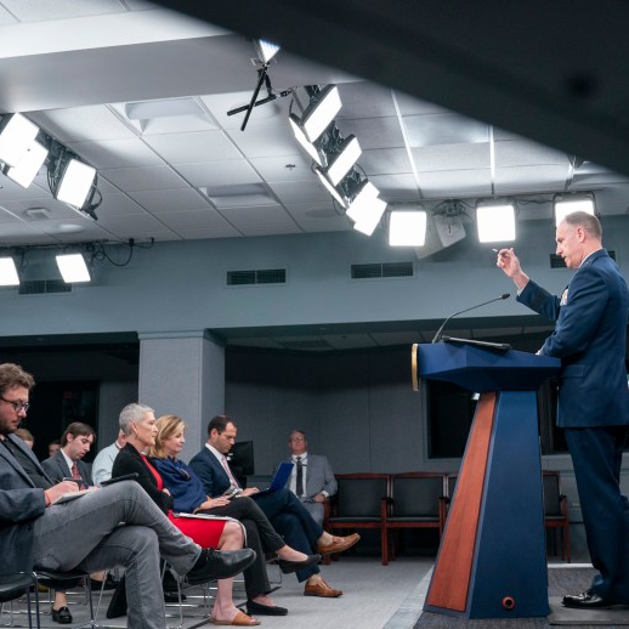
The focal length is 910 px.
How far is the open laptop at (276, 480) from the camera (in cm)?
667.2
